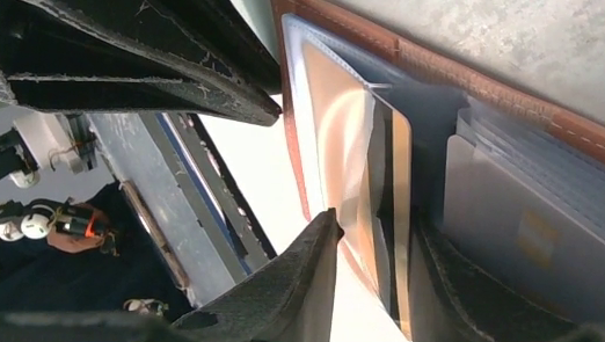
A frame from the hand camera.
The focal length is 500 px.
Quick check: how far is pixel [401, 34] from pixel [220, 191] in m? Reply in plain English.
=> Straight line: 0.235 meters.
I want to know how far pixel [508, 244] is from pixel [569, 188]. I need it in m. Reply in plain English.
=> Around 0.020 meters, point to point.
I need the actual distance from pixel [232, 171] to pixel [425, 290], not the on-screen one. I need it in m. Reply in plain English.
=> 0.213 meters or so.
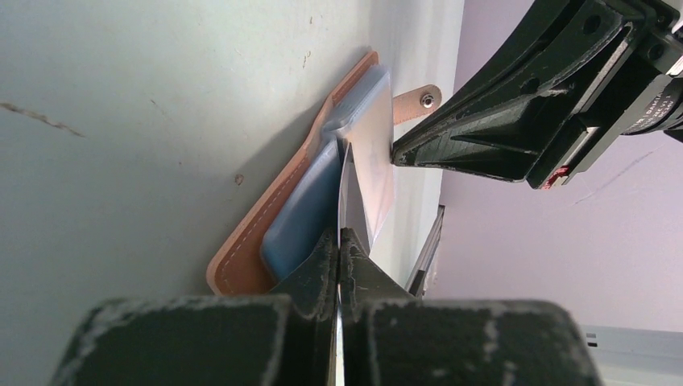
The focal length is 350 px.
Quick check: how far is pixel [623, 95] from pixel [565, 286] in m? Reply in plain English.
=> Straight line: 0.628 meters.
I want to know how far pixel [327, 70] is from pixel [476, 139]. I need it in m. Reply in plain English.
=> Around 0.095 meters, point to point.
I need the actual distance from pixel [119, 296] to pixel [471, 224], not the on-screen one. I need it in m. Reply in plain English.
=> 0.698 meters or so.
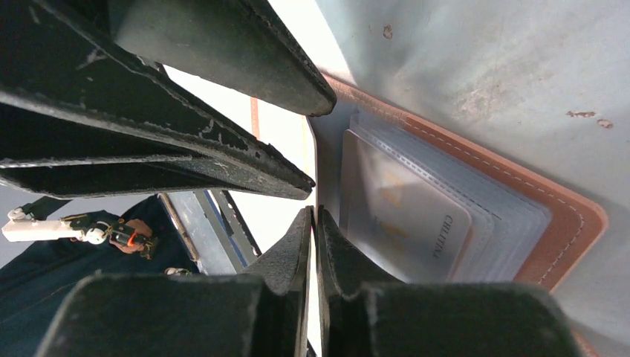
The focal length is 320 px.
Quick check: how far is pixel [293, 137] from pixel [587, 226] in m? Reply in plain English.
=> Straight line: 0.115 meters.
I want to know how far pixel [334, 184] is from pixel [426, 208]. I need it in m. Reply in plain English.
=> Around 0.047 meters, point to point.
I need the actual distance from pixel [255, 129] to pixel [523, 216], not the on-screen one. I need it in m. Reply in plain English.
=> 0.157 meters or so.
